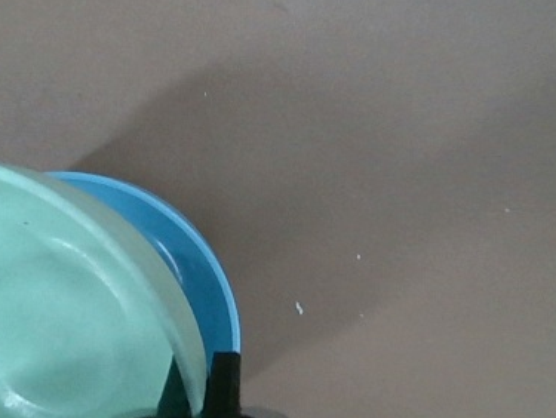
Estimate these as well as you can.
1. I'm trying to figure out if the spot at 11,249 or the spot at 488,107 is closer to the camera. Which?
the spot at 11,249
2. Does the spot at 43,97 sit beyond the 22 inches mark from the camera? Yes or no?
no
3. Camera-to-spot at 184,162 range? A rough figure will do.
10 inches
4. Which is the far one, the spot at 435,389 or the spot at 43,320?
the spot at 435,389
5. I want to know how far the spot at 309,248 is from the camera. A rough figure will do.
11 inches
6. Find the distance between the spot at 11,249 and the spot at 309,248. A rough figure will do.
5 inches
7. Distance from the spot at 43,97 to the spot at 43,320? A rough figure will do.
4 inches
